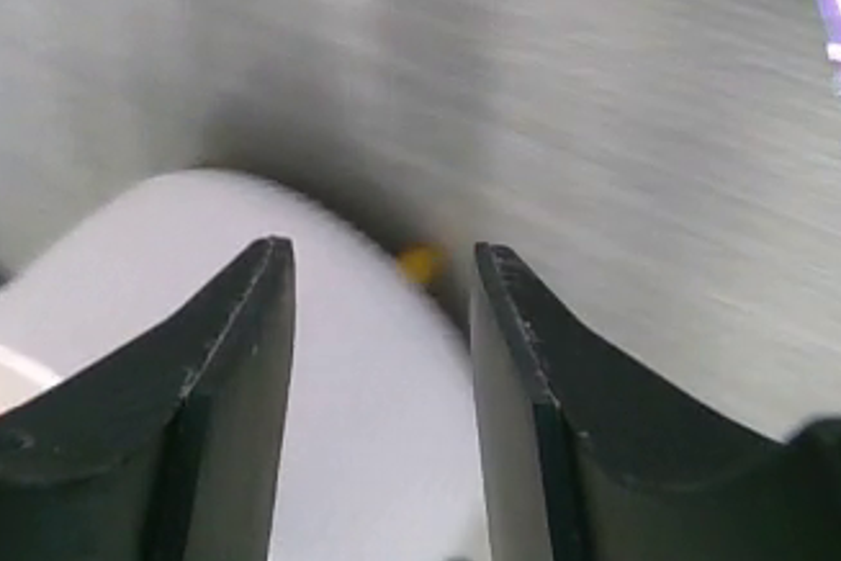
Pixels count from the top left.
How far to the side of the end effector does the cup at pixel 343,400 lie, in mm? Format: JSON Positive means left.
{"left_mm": 10}
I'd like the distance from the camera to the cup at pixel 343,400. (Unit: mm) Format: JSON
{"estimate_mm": 243}
